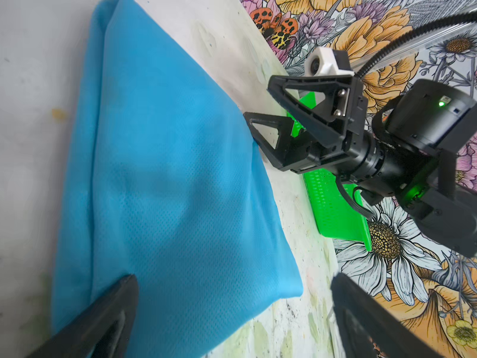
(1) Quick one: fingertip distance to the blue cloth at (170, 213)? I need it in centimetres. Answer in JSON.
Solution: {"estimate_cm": 5.1}
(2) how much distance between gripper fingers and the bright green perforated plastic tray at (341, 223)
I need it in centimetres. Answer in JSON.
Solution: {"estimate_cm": 40.1}
